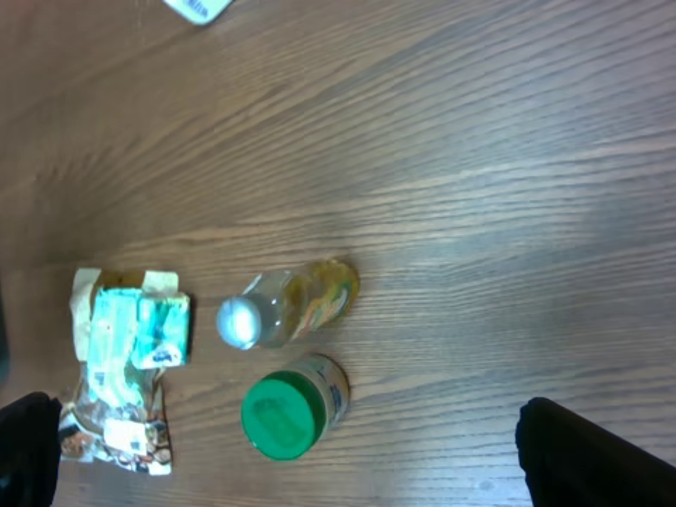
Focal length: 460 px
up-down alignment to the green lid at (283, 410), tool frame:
down: 0.187 m
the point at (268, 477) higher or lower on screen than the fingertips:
lower
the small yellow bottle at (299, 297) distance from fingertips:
0.208 m
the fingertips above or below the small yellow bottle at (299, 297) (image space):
below
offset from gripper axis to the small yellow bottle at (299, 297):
left: 0.002 m; down: 0.083 m
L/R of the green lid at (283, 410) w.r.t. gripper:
left
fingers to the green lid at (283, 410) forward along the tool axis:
0.197 m
